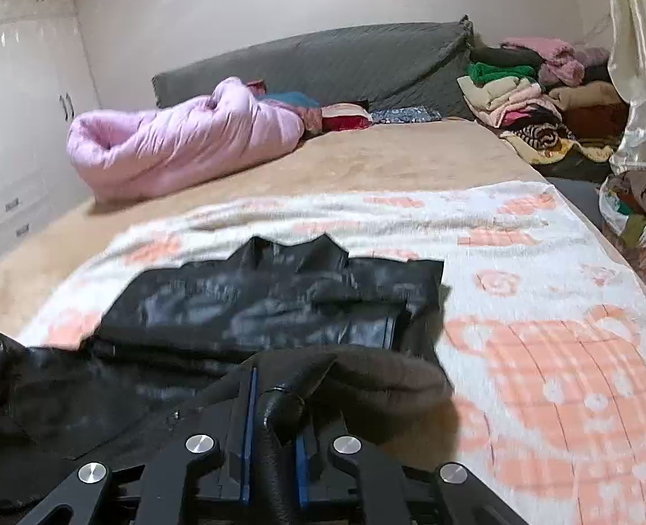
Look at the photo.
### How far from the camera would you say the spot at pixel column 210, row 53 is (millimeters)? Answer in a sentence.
The spot at pixel column 210, row 53 lies at roughly 2043 mm from the camera.

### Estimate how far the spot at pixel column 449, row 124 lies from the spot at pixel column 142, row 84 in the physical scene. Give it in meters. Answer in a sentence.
The straight-line distance between the spot at pixel column 142, row 84 and the spot at pixel column 449, row 124 is 2.210 m.

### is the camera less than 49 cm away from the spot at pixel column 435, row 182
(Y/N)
N

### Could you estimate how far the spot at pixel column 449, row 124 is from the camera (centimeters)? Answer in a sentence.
The spot at pixel column 449, row 124 appears at a camera distance of 158.5 cm.

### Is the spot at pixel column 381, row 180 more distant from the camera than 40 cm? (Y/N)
Y

